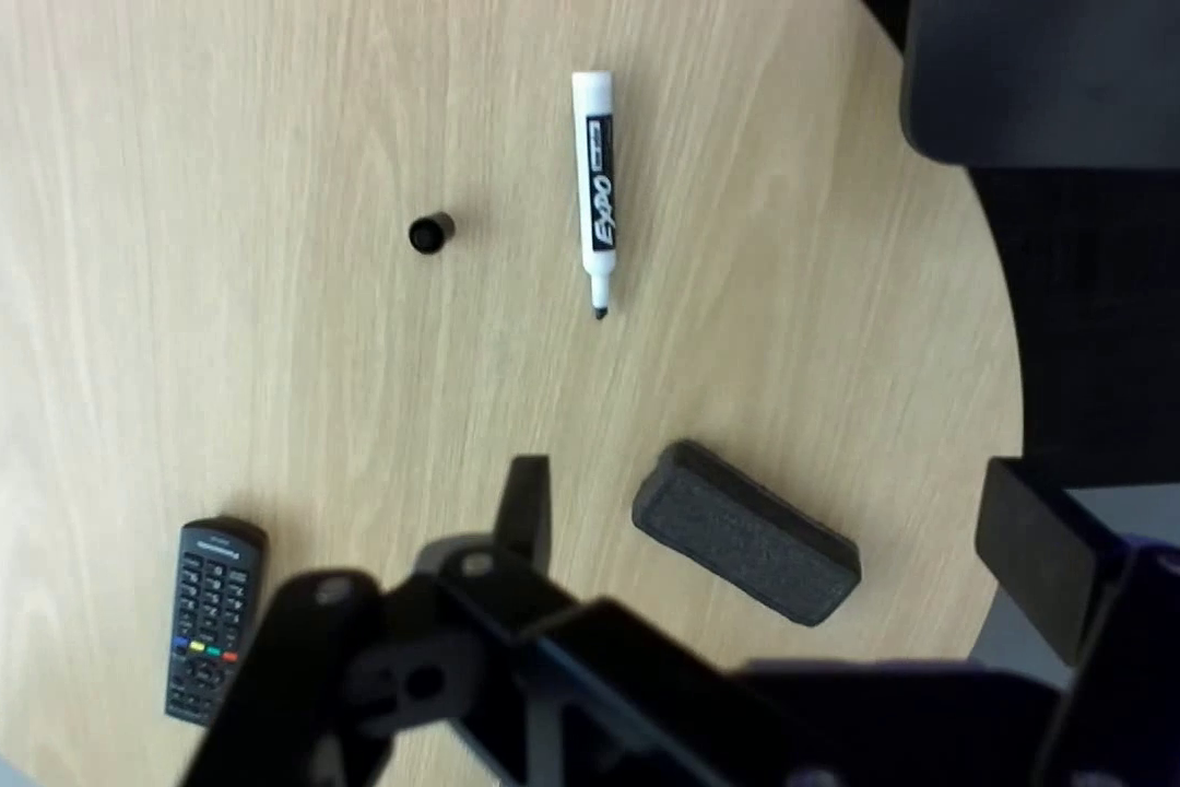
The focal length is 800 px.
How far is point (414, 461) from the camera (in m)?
0.478
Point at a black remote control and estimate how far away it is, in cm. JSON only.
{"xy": [220, 542], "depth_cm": 48.3}
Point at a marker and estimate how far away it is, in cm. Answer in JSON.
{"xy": [589, 80], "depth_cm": 37.0}
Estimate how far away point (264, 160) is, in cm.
41.2
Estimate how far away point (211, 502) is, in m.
0.503
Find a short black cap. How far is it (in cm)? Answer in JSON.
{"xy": [434, 227], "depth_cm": 39.7}
